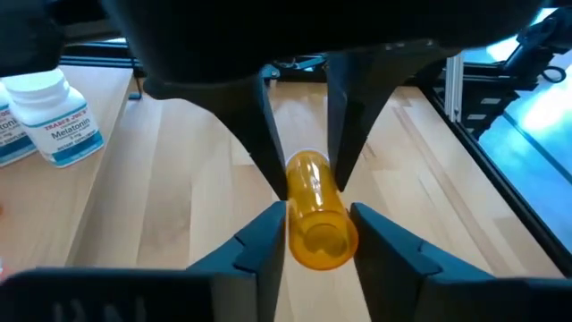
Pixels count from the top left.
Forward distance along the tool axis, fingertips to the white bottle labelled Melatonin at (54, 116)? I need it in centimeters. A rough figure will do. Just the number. 15
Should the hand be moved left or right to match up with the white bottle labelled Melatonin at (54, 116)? left
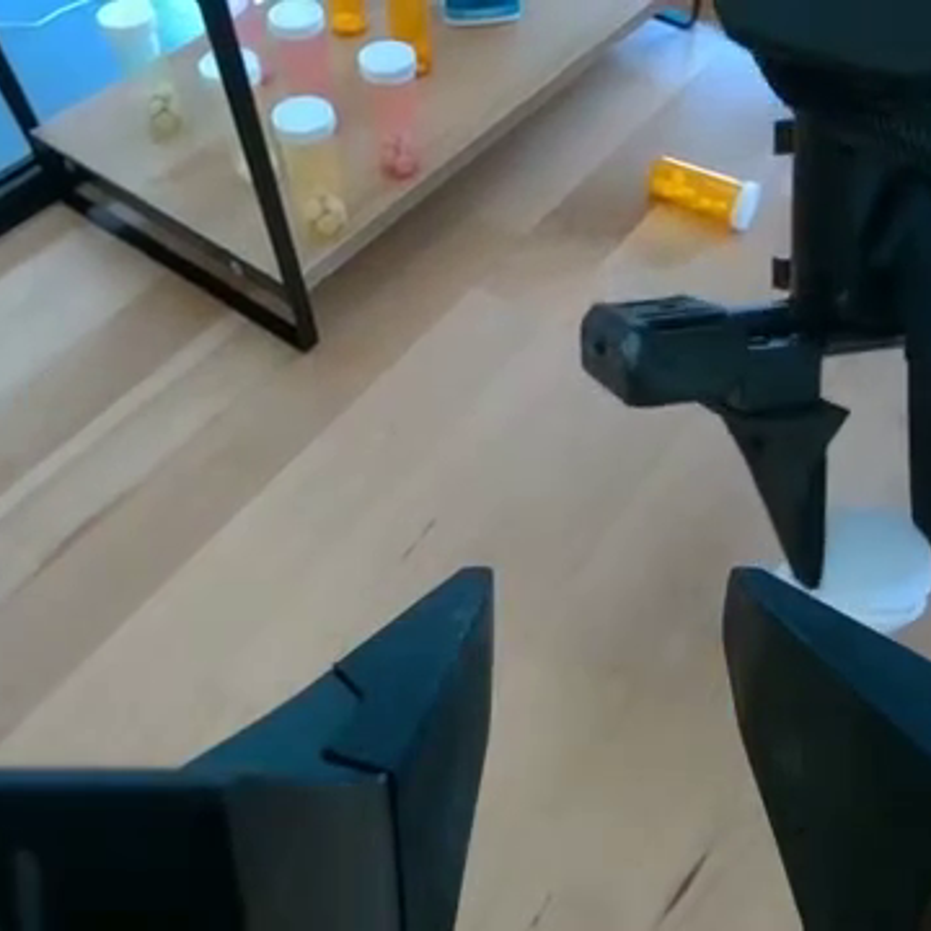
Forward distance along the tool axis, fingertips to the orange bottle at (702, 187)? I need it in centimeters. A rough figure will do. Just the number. 42
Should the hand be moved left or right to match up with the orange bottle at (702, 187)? right
